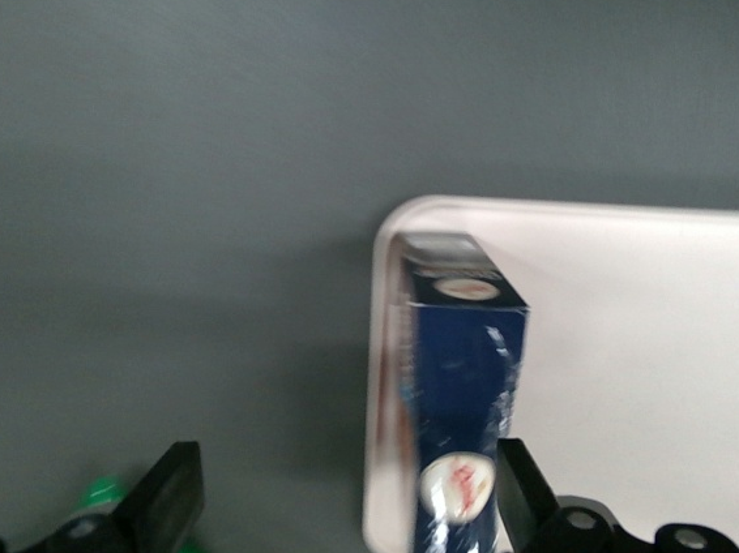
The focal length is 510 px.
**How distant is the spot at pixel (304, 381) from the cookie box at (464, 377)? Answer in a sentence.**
distance from the cookie box at (464, 377) to the spot at pixel (304, 381) is roughly 17 cm

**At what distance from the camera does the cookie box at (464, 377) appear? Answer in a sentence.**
The cookie box at (464, 377) lies at roughly 15 cm from the camera.

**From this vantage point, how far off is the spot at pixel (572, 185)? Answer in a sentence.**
Measured from the camera, the spot at pixel (572, 185) is 27 cm away.

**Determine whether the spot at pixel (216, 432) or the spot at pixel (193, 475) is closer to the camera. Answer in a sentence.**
Depth-wise, of the spot at pixel (216, 432) and the spot at pixel (193, 475), the nearer is the spot at pixel (193, 475).

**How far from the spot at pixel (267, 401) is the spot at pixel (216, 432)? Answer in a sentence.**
The spot at pixel (216, 432) and the spot at pixel (267, 401) are 4 cm apart.

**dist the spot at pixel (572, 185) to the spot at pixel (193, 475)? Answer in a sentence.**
Measured point to point, the spot at pixel (572, 185) and the spot at pixel (193, 475) are 23 cm apart.

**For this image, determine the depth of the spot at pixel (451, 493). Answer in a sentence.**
Relative to the camera, the spot at pixel (451, 493) sits at a depth of 16 cm.

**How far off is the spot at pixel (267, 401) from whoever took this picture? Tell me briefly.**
The spot at pixel (267, 401) sits 31 cm from the camera.

